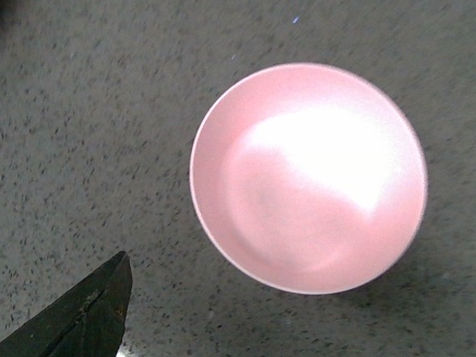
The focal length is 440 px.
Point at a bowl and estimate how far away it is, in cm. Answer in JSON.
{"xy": [308, 168], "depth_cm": 26.4}
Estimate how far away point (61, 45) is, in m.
0.273
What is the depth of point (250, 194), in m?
0.254
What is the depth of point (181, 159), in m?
0.259
